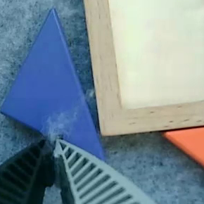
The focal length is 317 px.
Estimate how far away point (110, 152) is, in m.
0.13
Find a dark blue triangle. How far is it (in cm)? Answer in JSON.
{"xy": [48, 87], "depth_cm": 12.2}
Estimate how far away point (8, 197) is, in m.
0.10
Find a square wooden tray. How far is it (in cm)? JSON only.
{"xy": [92, 34], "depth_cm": 12.6}
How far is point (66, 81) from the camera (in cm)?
12.1
